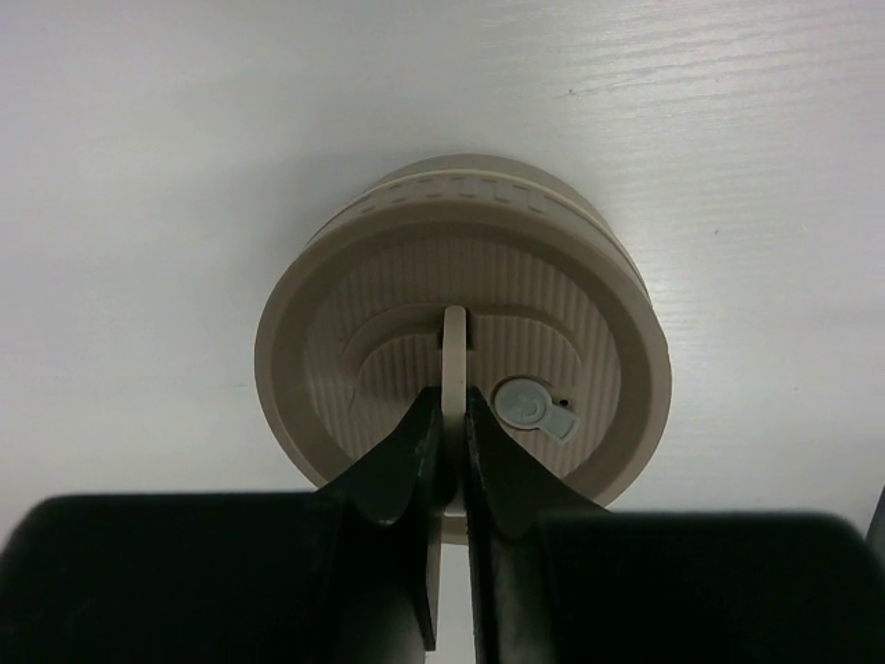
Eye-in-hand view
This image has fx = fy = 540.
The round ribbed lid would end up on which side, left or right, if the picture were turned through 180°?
Left.
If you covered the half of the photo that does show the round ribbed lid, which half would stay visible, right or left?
Left.
